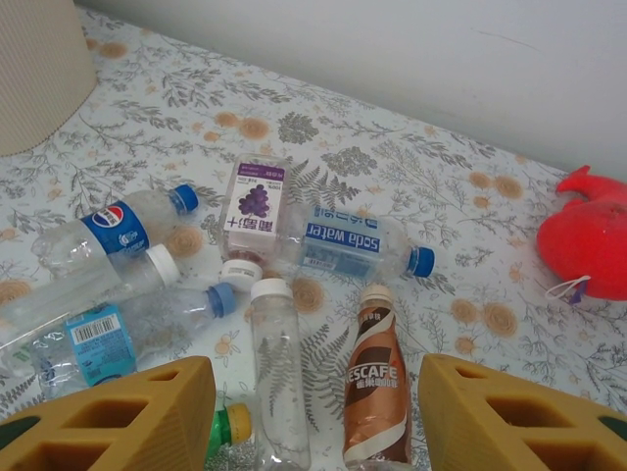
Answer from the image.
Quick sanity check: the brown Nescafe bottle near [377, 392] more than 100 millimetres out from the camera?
yes
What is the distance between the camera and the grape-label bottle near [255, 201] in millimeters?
about 417 millimetres
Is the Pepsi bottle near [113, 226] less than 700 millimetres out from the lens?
yes
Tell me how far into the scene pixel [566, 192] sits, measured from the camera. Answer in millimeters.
about 535 millimetres
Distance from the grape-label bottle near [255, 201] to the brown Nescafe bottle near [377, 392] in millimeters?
about 226 millimetres
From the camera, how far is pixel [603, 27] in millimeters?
about 459 millimetres
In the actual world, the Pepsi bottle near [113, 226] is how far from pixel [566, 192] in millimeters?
about 571 millimetres
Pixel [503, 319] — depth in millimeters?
about 424 millimetres
